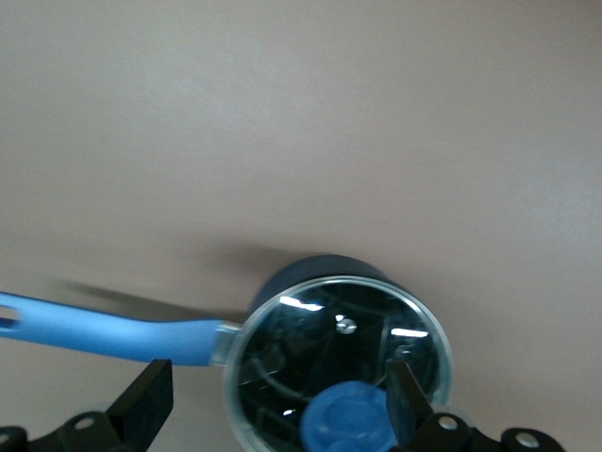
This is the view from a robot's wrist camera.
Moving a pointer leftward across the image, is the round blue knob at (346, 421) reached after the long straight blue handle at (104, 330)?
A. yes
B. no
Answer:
B
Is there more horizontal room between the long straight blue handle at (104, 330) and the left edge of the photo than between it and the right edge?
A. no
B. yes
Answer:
A
